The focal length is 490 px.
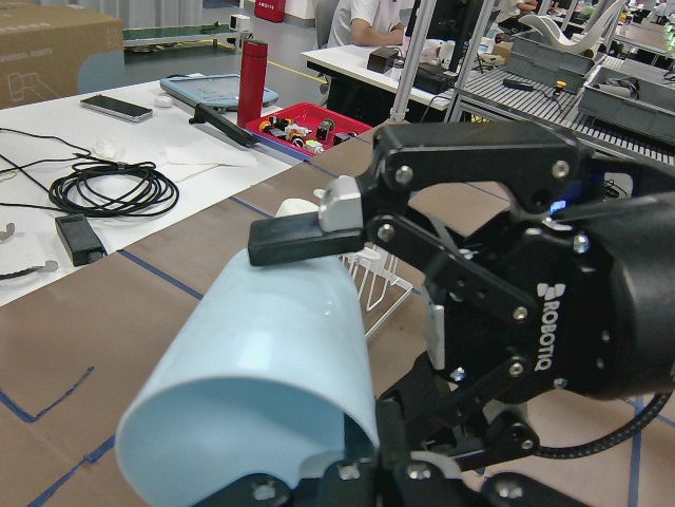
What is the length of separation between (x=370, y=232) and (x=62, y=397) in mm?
479

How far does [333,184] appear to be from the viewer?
0.506 feet

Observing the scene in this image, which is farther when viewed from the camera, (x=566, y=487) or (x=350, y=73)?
(x=350, y=73)

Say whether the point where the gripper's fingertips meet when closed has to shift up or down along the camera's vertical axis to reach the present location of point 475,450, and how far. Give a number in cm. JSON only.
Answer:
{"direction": "down", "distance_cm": 2.3}

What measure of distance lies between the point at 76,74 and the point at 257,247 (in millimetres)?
3166

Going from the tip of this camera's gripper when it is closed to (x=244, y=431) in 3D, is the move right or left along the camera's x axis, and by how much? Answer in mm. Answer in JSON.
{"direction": "left", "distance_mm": 46}

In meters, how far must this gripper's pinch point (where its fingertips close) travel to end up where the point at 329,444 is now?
0.023

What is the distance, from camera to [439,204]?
1044 millimetres

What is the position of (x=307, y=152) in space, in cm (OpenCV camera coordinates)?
(-8.2, -25.7, 122.3)

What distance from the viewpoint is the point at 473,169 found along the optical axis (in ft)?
0.480

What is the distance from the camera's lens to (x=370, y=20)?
8.029 feet

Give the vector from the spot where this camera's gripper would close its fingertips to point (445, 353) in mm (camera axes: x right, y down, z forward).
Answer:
(26, -22, 18)

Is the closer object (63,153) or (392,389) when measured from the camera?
(392,389)

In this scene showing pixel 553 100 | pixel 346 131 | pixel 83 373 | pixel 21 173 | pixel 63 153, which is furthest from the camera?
pixel 553 100

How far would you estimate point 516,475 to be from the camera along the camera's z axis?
0.355 feet

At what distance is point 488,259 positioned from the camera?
0.548ft

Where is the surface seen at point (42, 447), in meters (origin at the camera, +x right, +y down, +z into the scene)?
(-0.277, 0.178, 0.453)

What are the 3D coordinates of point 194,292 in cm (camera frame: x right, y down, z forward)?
(-19.8, 5.0, 66.6)

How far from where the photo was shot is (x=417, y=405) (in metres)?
0.191

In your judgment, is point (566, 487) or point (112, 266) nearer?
point (566, 487)

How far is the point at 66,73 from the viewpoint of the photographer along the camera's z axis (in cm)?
272.3

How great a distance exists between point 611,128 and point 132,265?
5.967ft

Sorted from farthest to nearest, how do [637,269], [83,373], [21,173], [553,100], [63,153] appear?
1. [553,100]
2. [63,153]
3. [21,173]
4. [83,373]
5. [637,269]

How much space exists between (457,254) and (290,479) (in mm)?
95

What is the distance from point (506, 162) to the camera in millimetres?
145
